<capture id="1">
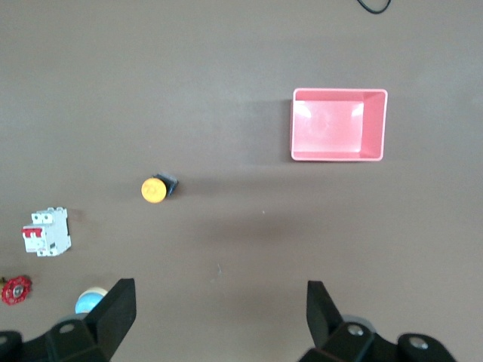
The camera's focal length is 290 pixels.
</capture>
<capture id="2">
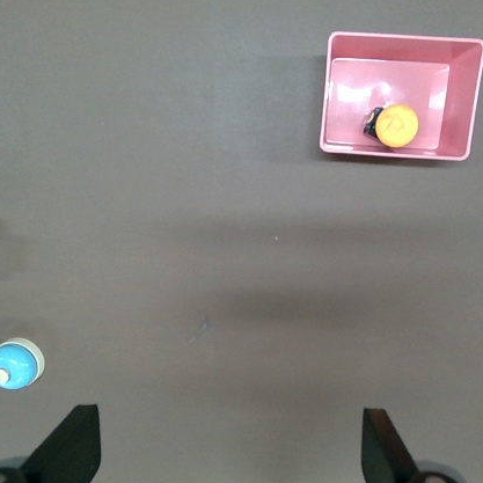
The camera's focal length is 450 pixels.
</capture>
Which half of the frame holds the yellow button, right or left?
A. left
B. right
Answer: B
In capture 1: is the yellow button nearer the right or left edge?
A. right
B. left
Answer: B
